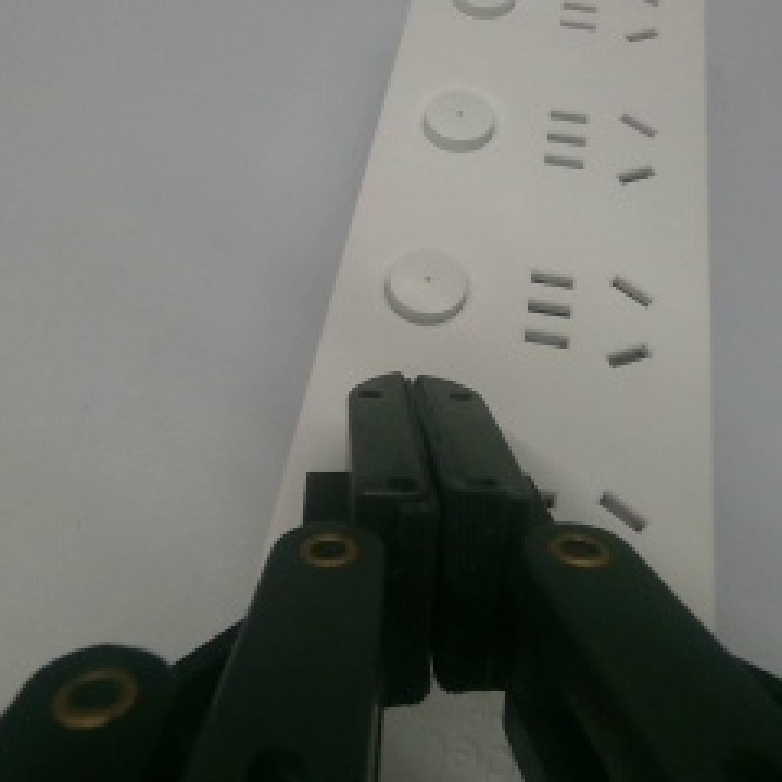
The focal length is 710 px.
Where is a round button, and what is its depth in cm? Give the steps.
Pixel: (431, 285)
Endpoints: (399, 261), (452, 314)
Apparent span = √((452 - 399)² + (314 - 261)²) = 75 px
Actual span ≈ 1.4 cm
Distance = focal length × actual span / apparent span = 710 × 1.4 / 75 = 13.3 cm
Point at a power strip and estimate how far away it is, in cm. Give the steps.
Pixel: (522, 288)
Endpoints: (351, 242), (709, 311)
Apparent span = √((709 - 351)² + (311 - 242)²) = 365 px
Actual span ≈ 6.8 cm
Distance = focal length × actual span / apparent span = 710 × 6.8 / 365 = 13.2 cm
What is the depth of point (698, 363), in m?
0.126
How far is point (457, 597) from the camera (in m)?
0.075
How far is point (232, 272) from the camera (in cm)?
17.4
